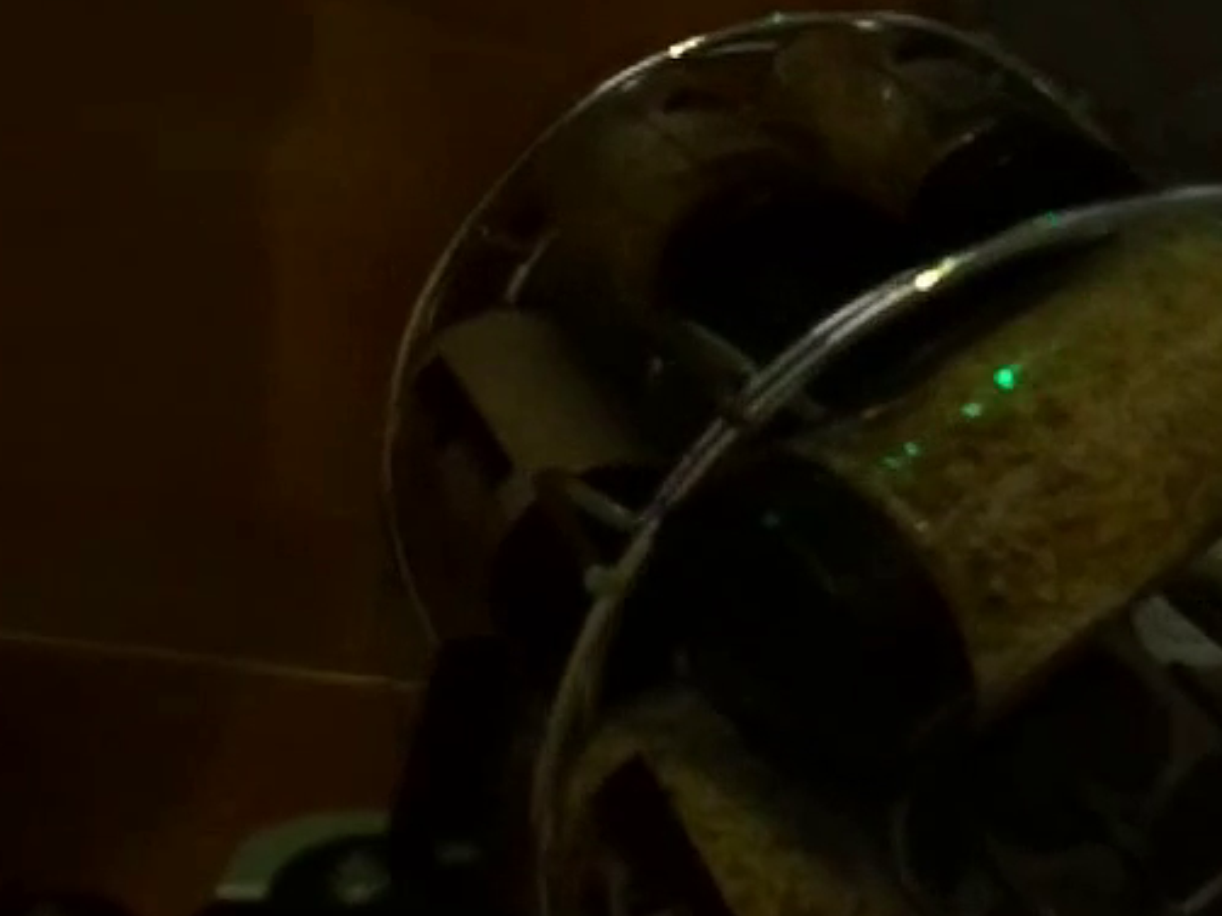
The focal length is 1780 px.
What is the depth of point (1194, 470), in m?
0.23
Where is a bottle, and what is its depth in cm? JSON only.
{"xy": [907, 555], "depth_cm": 21.8}
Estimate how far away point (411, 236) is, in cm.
38.0
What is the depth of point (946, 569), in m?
0.22
